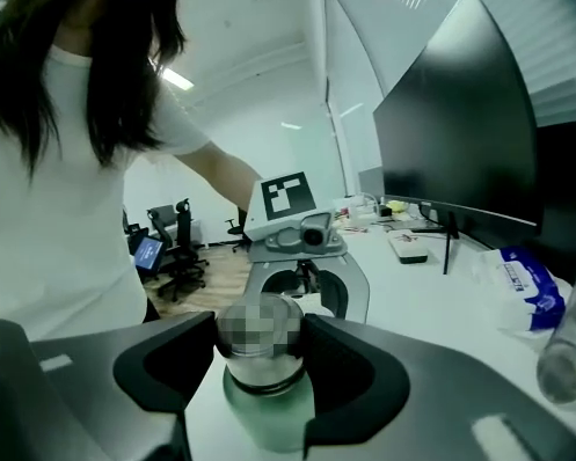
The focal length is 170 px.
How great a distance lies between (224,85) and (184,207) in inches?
114.76

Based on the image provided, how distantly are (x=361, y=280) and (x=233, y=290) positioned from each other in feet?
7.226

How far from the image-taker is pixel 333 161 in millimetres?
3012

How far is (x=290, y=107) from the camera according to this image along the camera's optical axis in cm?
289.6

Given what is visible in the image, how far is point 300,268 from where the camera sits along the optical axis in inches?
7.06

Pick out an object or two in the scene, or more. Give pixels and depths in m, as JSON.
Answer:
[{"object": "steel lid", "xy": [261, 371], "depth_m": 0.075}]

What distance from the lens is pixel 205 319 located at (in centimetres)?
8.1

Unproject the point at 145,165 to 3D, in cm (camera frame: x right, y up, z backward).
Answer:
(-330.6, 157.3, -314.4)

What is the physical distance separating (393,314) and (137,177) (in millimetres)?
4662

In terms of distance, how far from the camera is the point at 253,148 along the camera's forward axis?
325.0cm

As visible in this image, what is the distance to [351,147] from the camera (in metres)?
1.833

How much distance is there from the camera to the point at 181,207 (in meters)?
2.186

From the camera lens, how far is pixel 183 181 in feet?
11.905

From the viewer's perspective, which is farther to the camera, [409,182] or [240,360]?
[409,182]

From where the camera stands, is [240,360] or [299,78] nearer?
[240,360]

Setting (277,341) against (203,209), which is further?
(203,209)

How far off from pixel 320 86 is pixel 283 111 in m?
0.823

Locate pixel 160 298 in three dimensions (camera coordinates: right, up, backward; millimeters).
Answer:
(-1835, -1017, -2049)
